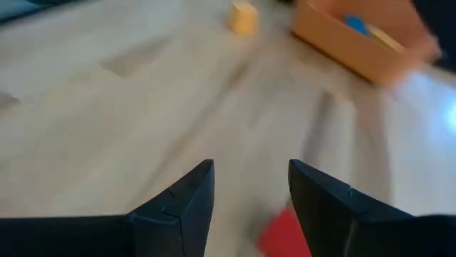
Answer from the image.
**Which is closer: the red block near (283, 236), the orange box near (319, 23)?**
Weighing the red block near (283, 236) against the orange box near (319, 23) for camera distance, the nearer is the red block.

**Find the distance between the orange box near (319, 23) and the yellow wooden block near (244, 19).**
The distance from the orange box near (319, 23) to the yellow wooden block near (244, 19) is 0.104 m.

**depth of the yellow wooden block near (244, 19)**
The distance from the camera to the yellow wooden block near (244, 19) is 0.315 m.

